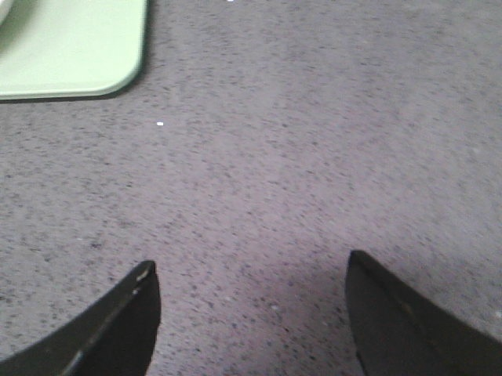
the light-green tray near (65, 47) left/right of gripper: Left
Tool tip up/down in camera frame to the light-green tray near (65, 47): Up
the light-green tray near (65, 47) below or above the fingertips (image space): Above
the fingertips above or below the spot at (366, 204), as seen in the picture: Below
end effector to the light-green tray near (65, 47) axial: 24.8 cm
